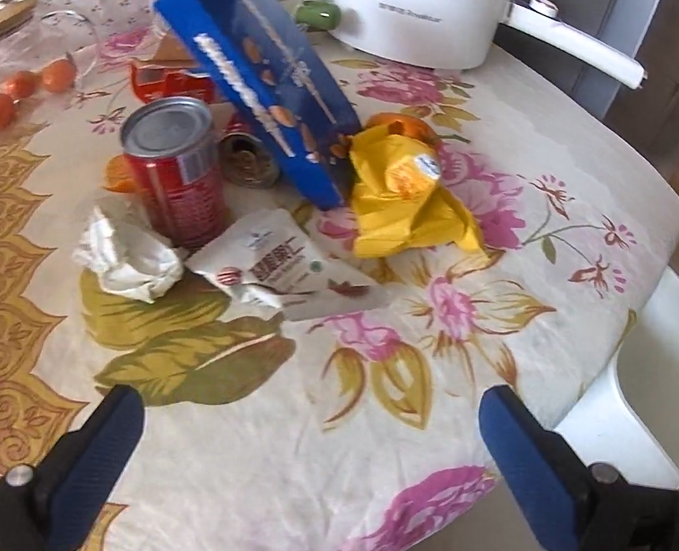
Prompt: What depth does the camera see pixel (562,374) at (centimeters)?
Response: Around 21.7 cm.

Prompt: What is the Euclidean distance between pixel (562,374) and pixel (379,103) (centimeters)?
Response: Around 28.0 cm.

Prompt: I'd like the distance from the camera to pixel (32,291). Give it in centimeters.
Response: Around 20.5 cm.

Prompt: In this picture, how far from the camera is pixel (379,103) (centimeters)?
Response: Around 35.3 cm.

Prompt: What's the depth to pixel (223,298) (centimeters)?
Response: Around 22.3 cm.

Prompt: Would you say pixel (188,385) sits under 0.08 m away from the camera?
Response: No.

